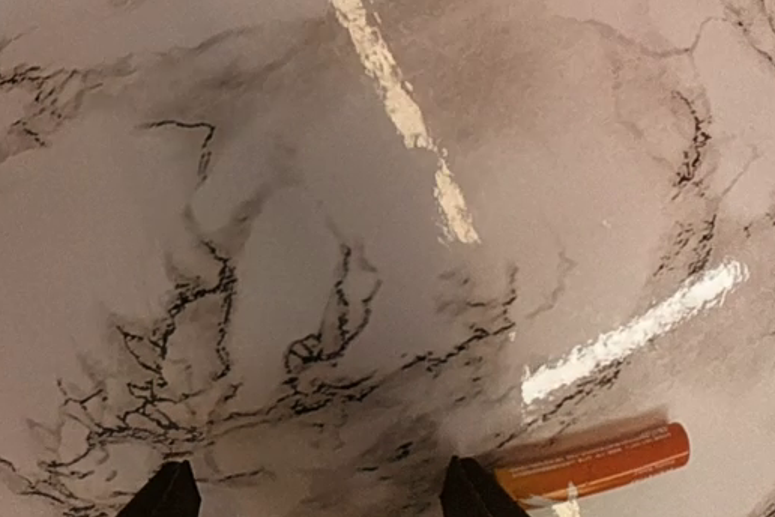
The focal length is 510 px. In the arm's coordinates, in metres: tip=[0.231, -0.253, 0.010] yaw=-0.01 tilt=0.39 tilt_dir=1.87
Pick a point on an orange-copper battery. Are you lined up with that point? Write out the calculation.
Orange-copper battery: at (603, 468)
Going straight down, the gripper lands at: (323, 473)
Gap right in the picture ≈ 0.059 m
Gap up in the picture ≈ 0.002 m
Picture right, in the arm's axes = (cos(yaw), sin(yaw)) = (cos(-0.01), sin(-0.01)) = (1.000, -0.010)
Picture up, in the arm's axes = (-sin(yaw), cos(yaw)) = (0.010, 1.000)
Move = gap right * picture right + gap up * picture up = 0.059 * (1.000, -0.010) + 0.002 * (0.010, 1.000) = (0.059, 0.001) m
Goal = tip + move = (0.231, -0.253) + (0.059, 0.001) = (0.290, -0.252) m
Distance to move = sqrt(0.059^2 + 0.001^2) = 0.059 m
Lined up (within 0.02 m)? 0.059 >= 0.02, so no
